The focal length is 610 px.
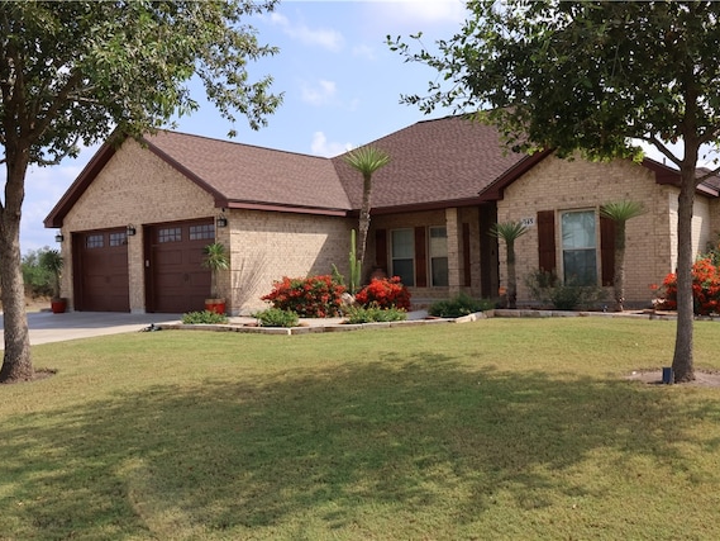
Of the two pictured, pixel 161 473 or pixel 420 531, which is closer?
pixel 420 531

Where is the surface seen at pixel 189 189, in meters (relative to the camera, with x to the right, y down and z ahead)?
(-5.01, -2.38, 18.05)

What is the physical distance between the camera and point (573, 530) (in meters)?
3.41

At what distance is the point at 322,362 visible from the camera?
879 cm

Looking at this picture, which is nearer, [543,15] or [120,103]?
[543,15]

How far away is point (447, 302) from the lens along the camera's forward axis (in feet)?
47.0

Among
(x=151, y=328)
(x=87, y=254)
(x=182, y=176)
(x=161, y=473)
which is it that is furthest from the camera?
(x=87, y=254)

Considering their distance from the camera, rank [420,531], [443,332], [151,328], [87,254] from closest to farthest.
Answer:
[420,531]
[443,332]
[151,328]
[87,254]

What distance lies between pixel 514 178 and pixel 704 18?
9.90 metres

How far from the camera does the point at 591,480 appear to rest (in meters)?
4.04

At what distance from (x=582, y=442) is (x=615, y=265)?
31.7ft

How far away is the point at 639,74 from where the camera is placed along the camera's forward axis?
6.57m

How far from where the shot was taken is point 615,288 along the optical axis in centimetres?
1345

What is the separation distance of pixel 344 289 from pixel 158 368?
25.0 ft

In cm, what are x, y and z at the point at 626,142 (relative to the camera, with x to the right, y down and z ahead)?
(366, -175, 825)

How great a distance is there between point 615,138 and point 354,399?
457 cm

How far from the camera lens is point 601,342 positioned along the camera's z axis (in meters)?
9.39

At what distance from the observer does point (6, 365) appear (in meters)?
8.49

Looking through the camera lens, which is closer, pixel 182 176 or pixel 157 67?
pixel 157 67

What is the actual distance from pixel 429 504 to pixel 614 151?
590cm

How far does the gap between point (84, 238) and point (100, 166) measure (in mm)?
2770

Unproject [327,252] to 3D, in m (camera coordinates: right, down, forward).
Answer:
(-1.05, -0.56, 19.47)

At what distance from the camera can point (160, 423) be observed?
5861 mm
